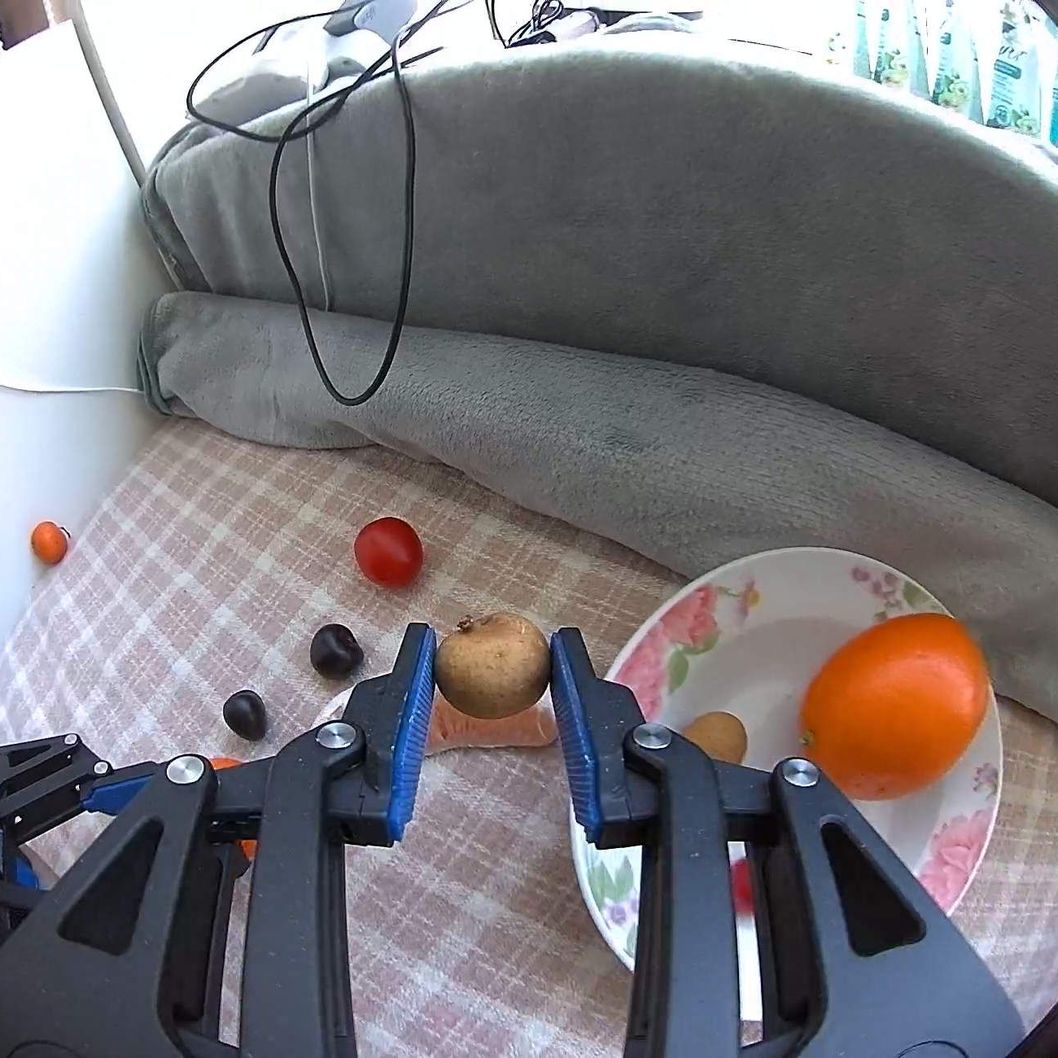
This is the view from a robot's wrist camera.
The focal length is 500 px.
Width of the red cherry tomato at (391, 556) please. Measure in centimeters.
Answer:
3.1 centimeters
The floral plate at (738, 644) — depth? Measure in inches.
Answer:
6.7 inches
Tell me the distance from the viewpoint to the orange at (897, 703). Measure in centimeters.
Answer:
10.5 centimeters
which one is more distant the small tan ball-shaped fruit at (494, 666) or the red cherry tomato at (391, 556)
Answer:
The red cherry tomato
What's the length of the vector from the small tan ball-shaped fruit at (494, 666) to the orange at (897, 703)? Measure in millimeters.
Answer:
124 millimeters
